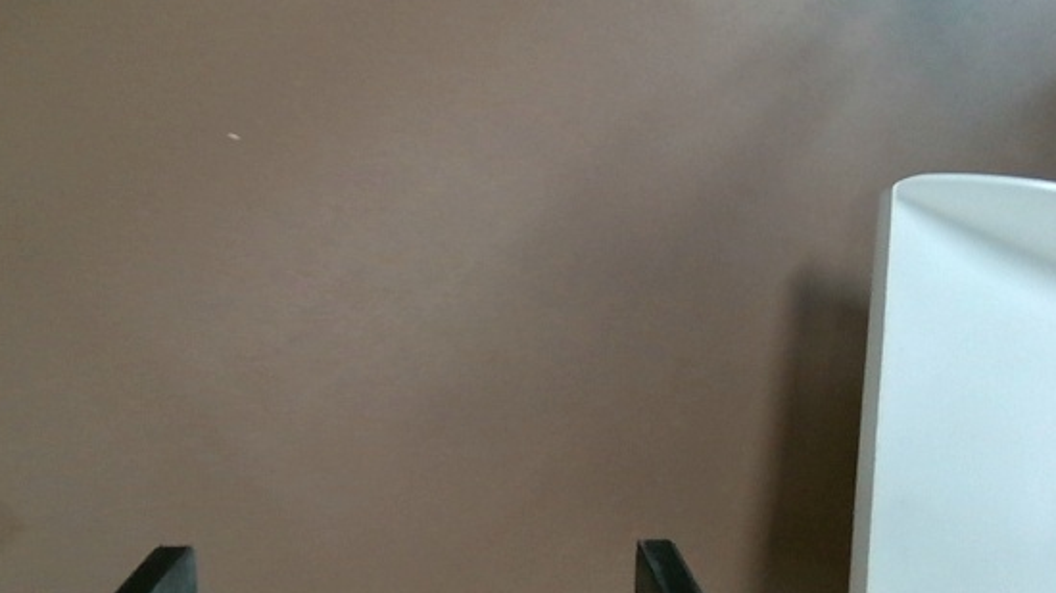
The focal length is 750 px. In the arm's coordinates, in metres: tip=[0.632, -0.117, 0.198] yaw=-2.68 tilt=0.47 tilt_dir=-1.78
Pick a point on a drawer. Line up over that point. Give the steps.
Drawer: pixel (980, 425)
Going straight down, the gripper lands at: (316, 525)
Gap right in the picture ≈ 0.356 m
Gap up in the picture ≈ 0.043 m
Picture right, in the arm's axes = (cos(yaw), sin(yaw)) = (cos(-2.68), sin(-2.68)) = (-0.895, -0.445)
Picture up, in the arm's axes = (-sin(yaw), cos(yaw)) = (0.445, -0.895)
Move = gap right · picture right + gap up · picture up = 0.356 · (-0.895, -0.445) + 0.043 · (0.445, -0.895) = (-0.299, -0.197) m
Target = tip + move = (0.632, -0.117) + (-0.299, -0.197) = (0.333, -0.314) m
Distance to move = √((-0.299)² + (-0.197)²) = 0.358 m
Already lined up (within 0.02 m)? 0.358 ≥ 0.02, so no
